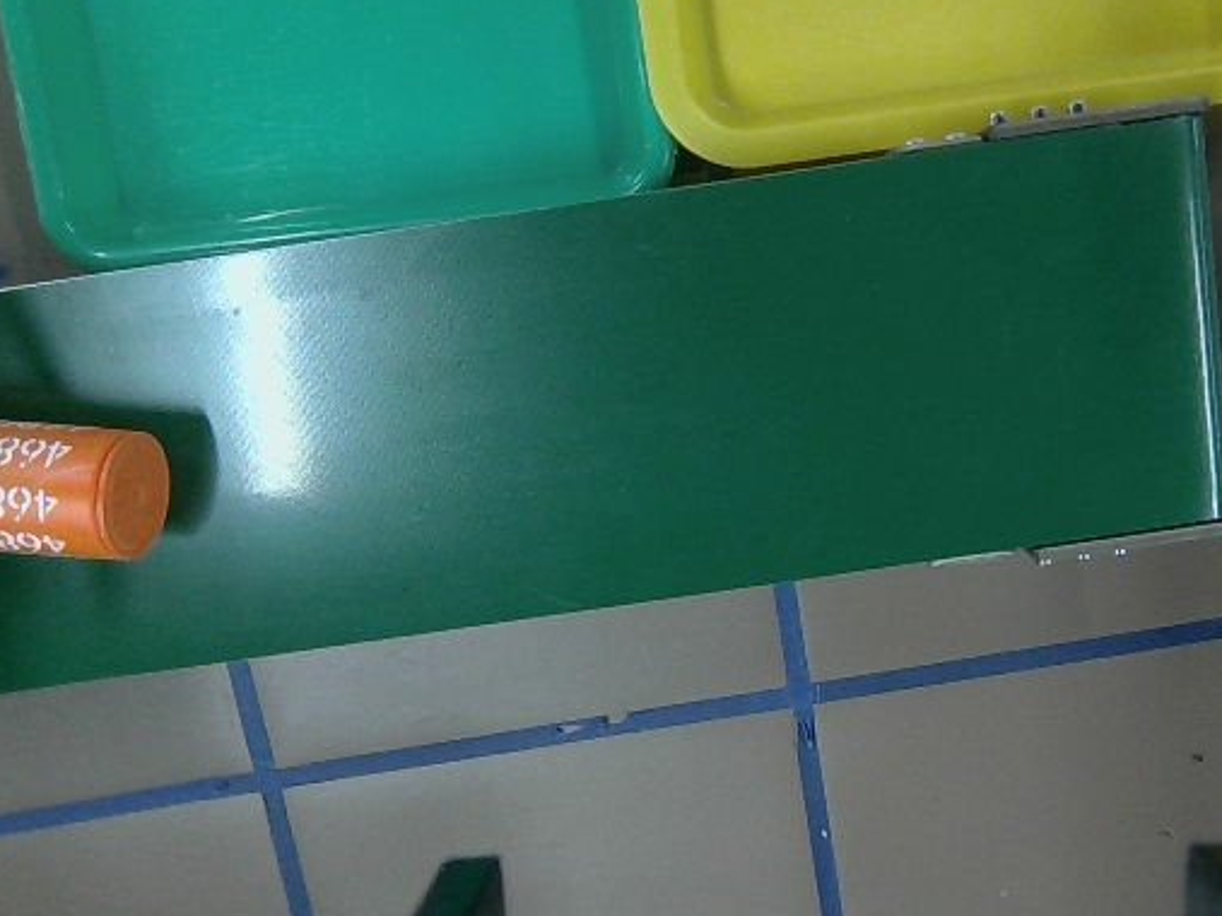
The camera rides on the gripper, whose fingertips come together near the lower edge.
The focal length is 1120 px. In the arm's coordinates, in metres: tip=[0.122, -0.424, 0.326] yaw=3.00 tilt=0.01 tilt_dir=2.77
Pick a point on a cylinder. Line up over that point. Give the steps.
Cylinder: at (66, 490)
Going straight down, the gripper lands at: (780, 547)
Error right in the image ≈ -0.246 m
Error up in the image ≈ 0.033 m
Image right, in the arm's axes = (cos(yaw), sin(yaw)) = (cos(3.00), sin(3.00)) = (-0.990, 0.141)
Image up, in the arm's axes = (-sin(yaw), cos(yaw)) = (-0.141, -0.990)
Move = error right * image right + error up * image up = -0.246 * (-0.990, 0.141) + 0.033 * (-0.141, -0.990) = (0.239, -0.067) m
Target = tip + move = (0.122, -0.424) + (0.239, -0.067) = (0.361, -0.491) m
Length of the move = sqrt(0.239^2 + (-0.067)^2) = 0.248 m
Already lined up (within 0.02 m)? 0.248 >= 0.02, so no
